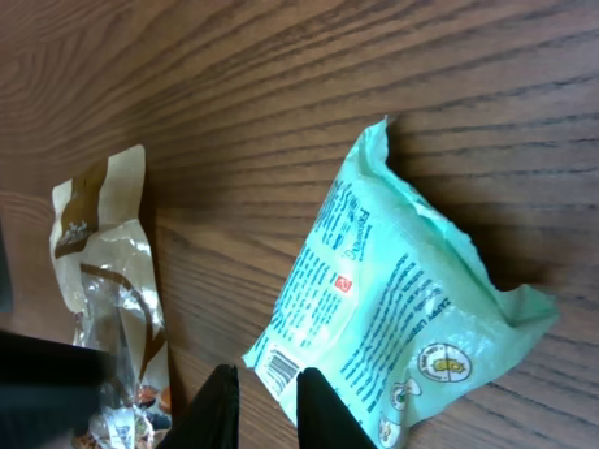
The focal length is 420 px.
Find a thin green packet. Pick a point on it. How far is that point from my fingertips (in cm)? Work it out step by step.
Where the fingertips would meet: at (271, 387), depth: about 9.5 cm
Thin green packet: at (395, 318), depth: about 12.1 cm
Forward = object depth - fingertip depth = 12.1 - 9.5 = 2.6 cm
Right of the fingertips: about 3.6 cm
Down from the fingertips: about -1.0 cm
Total distance = sqrt(forward^2 + right^2 + down^2) = sqrt(2.6^2 + 3.6^2 + (-1.0)^2) = 4.6 cm
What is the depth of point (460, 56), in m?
0.123
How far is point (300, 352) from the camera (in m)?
0.161
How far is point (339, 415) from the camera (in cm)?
6.9
